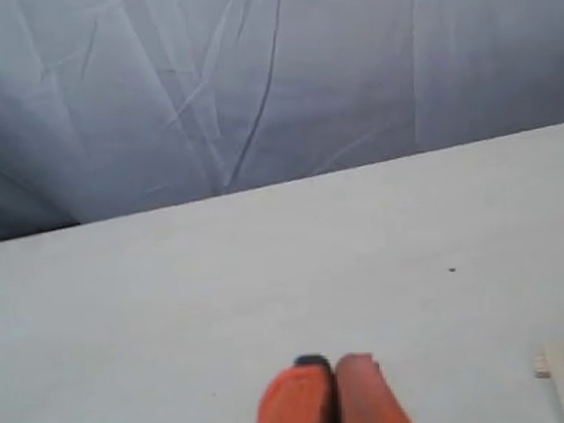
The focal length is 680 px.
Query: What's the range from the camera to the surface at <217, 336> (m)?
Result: 0.535 metres
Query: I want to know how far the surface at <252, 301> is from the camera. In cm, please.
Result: 56.7 centimetres
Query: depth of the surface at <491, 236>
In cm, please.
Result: 61.5 centimetres
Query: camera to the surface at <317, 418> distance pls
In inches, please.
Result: 3.6 inches
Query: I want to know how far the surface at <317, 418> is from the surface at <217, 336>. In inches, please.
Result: 17.8 inches
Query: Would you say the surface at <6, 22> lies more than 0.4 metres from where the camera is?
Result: Yes
